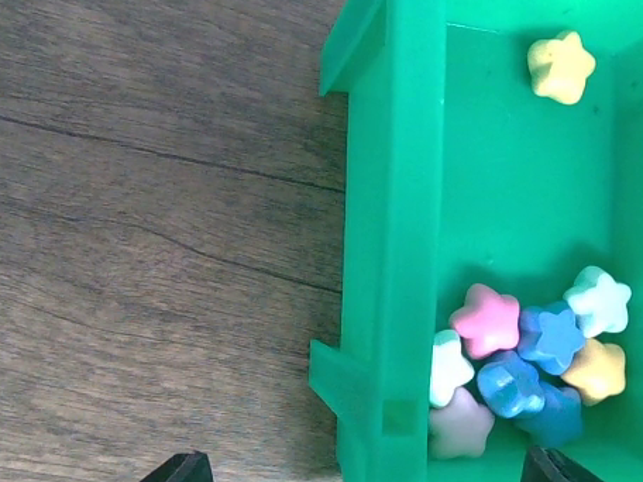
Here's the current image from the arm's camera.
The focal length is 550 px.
The camera is separated from pixel (442, 245) by 7 in.
Pixel (432, 137) is at a depth of 4 in.
The photo places pixel (154, 99) at a depth of 7 in.
Pixel (505, 240) sits 7 in from the camera.
From where the picture was taken, pixel (504, 76) is about 7 in away.
Measured from the camera, pixel (481, 481) is 6 in away.
The distance from pixel (504, 76) to pixel (154, 99) is 4 in.
The depth of pixel (497, 295) is 7 in.
